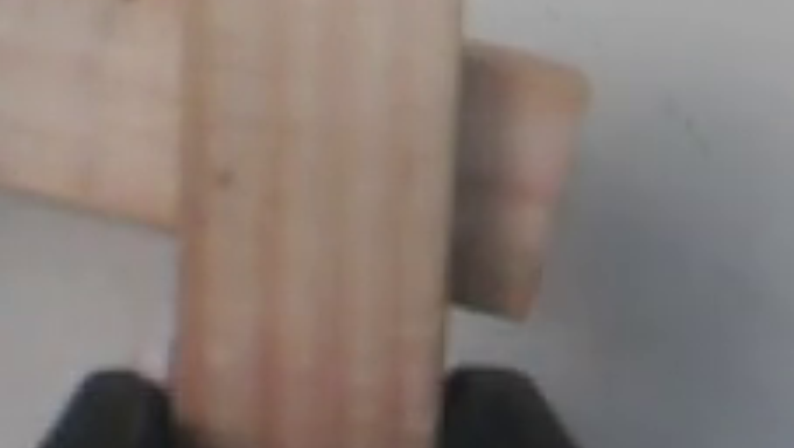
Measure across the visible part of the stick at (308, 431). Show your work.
Real size ≈ 1.5 cm
Endpoints: (181, 428), (433, 435)
Apparent size = √((433 − 181)² + (435 − 428)²) = 252 px
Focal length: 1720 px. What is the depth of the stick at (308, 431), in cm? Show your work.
Depth = focal length × real size ÷ apparent size = 1720 × 1.5 ÷ 252 = 10.2 cm
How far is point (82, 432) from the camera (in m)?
0.10
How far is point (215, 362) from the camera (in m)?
0.10
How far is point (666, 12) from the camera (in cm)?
16.9
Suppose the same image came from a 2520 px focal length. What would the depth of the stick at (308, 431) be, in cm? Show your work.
Depth = focal length × real size ÷ apparent size = 2520 × 1.5 ÷ 252 = 15.0 cm
